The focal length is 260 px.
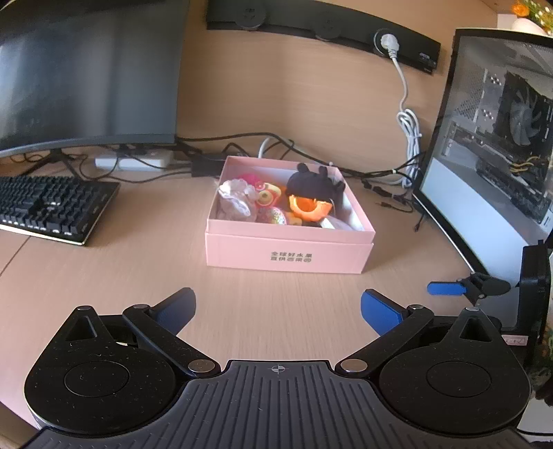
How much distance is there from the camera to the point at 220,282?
292mm

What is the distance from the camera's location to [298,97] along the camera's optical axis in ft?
1.597

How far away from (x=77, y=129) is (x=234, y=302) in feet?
1.458

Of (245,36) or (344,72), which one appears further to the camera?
(344,72)

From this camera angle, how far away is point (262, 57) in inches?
17.20

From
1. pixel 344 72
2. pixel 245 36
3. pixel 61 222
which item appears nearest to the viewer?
pixel 61 222

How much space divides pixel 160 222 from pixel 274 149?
11.49 inches

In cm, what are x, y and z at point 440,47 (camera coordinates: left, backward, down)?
(-36.4, -38.2, -40.2)

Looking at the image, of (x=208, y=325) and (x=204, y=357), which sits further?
(x=208, y=325)

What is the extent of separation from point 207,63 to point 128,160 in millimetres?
266

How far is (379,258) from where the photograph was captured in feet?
1.198

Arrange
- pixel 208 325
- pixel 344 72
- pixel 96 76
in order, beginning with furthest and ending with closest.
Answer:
pixel 344 72 → pixel 96 76 → pixel 208 325

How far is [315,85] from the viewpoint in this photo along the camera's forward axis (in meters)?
0.472

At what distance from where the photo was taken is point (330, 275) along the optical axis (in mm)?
325

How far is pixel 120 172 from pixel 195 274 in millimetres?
352

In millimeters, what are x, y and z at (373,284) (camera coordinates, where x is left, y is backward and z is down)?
(-128, -320, 74)

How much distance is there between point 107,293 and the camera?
24.7 cm

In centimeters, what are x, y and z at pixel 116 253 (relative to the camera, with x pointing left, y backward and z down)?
(21.5, -30.1, 3.3)

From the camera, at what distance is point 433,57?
39.8 centimetres

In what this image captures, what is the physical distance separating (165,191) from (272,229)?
262mm

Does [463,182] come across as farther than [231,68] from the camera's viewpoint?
No

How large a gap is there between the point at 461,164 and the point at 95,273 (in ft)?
2.387

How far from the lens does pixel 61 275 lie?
0.248 metres
